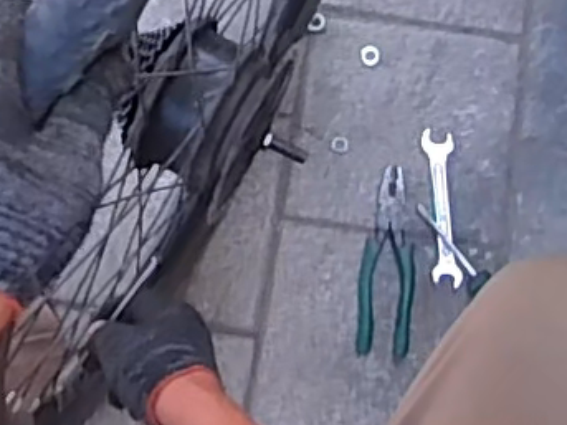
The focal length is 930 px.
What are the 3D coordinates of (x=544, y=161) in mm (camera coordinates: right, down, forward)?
(294, -58, 1028)

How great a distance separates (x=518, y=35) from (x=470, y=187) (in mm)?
190

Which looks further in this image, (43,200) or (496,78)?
(496,78)

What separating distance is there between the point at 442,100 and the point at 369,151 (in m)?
0.103

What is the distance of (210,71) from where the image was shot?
2.238 ft

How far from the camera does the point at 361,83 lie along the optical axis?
3.432 feet

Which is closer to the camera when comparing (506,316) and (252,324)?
(506,316)

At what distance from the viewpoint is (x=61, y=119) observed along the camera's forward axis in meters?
0.409

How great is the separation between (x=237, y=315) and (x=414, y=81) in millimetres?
329

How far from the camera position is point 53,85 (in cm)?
40.7

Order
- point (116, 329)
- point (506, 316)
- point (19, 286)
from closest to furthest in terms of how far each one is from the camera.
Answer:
point (19, 286), point (506, 316), point (116, 329)

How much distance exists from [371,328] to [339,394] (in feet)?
0.252

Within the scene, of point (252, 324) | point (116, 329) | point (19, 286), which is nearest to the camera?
point (19, 286)

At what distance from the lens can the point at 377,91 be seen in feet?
3.424

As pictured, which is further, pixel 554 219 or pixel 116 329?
pixel 554 219

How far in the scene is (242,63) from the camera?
67.4 centimetres

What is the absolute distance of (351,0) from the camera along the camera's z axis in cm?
107.3

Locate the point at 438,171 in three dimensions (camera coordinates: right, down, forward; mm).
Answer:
(174, -46, 1029)

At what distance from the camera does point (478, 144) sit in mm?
1032

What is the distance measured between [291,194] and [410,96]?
0.573 feet

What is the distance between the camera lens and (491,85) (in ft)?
3.422

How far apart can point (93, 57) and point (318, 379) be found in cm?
62.3

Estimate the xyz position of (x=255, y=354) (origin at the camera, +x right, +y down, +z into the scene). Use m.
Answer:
(-0.029, 0.149, 0.980)
